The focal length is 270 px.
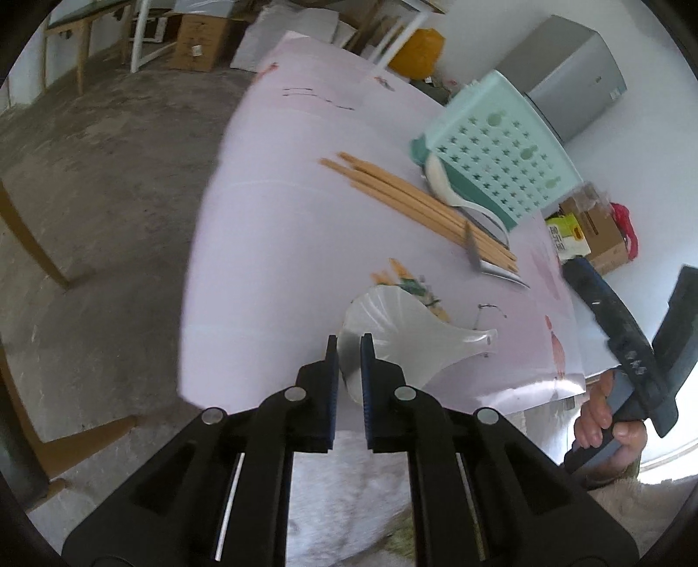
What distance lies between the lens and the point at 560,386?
10.29 inches

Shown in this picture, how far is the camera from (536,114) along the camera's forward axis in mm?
186

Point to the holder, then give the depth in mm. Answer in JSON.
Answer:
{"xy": [497, 165], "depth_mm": 254}

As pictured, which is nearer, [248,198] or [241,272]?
[241,272]

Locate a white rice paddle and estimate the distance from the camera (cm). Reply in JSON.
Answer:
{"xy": [392, 327], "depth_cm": 14.2}

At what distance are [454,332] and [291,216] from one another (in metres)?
0.123

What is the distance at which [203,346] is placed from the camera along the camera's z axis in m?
0.112

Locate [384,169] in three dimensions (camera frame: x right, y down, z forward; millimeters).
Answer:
(31, -97, 228)

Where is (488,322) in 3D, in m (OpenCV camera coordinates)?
(0.123, 0.040, 0.214)

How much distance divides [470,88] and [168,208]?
697 mm

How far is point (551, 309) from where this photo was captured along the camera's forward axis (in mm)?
328

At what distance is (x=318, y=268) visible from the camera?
14.8 cm

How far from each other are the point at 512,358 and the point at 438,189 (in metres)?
0.182

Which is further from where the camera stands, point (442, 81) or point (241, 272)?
point (442, 81)

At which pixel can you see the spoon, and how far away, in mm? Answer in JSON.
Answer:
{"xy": [475, 259], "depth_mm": 245}

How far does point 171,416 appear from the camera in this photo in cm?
39.8

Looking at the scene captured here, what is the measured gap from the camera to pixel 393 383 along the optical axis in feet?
0.281

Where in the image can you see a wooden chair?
[30, 240]

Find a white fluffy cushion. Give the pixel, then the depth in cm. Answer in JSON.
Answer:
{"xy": [344, 493], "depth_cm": 11.9}

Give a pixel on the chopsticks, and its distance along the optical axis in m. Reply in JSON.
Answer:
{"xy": [418, 202], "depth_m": 0.230}

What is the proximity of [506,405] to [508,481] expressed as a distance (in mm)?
187

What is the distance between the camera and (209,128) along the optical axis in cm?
73.1
